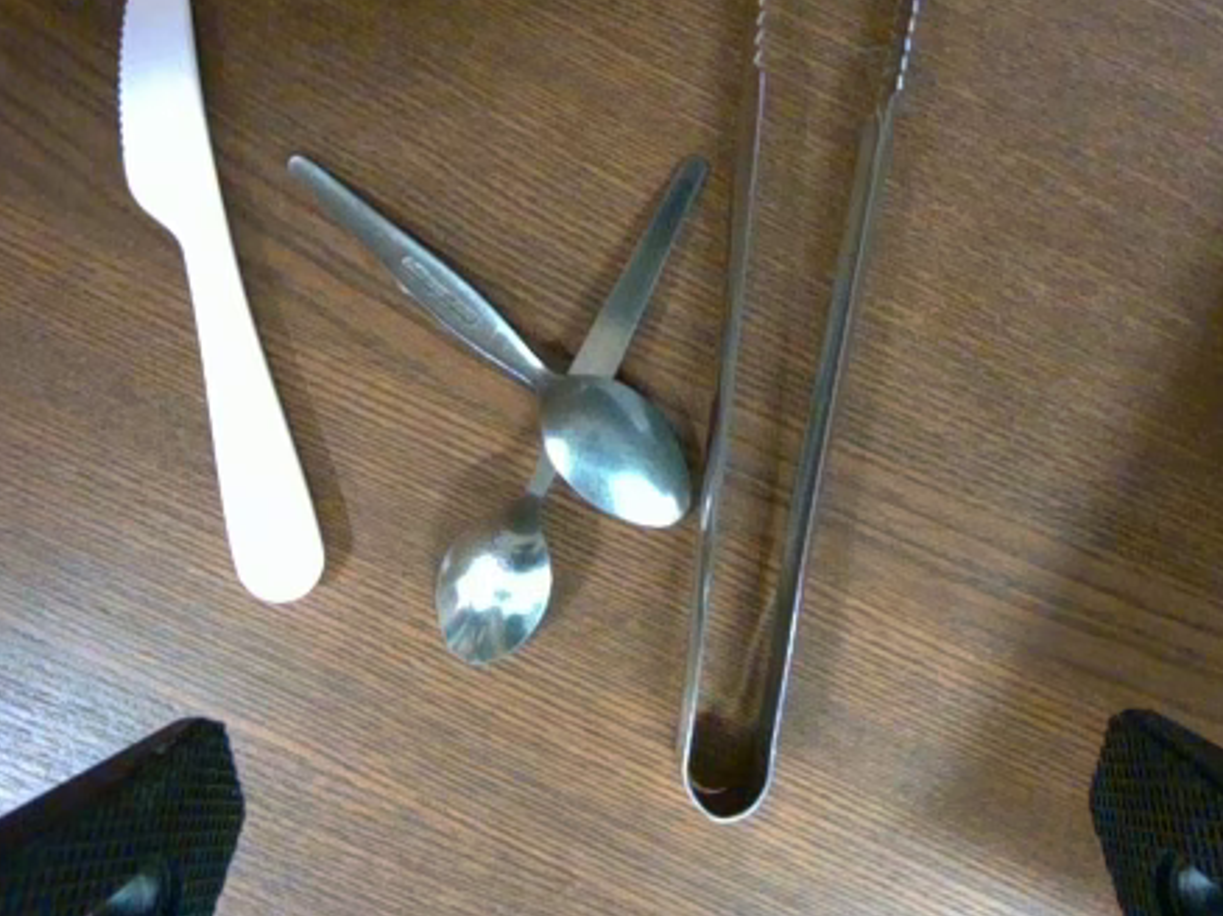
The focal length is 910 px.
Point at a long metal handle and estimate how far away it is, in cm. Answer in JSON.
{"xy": [431, 283], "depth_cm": 22.9}
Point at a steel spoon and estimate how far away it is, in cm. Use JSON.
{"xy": [604, 428], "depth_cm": 22.0}
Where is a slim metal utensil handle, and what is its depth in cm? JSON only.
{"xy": [730, 802], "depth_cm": 22.9}
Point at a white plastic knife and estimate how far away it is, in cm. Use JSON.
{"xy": [171, 171], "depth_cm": 22.6}
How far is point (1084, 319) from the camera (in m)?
0.24
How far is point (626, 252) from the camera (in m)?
0.23
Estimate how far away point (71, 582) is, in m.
0.23
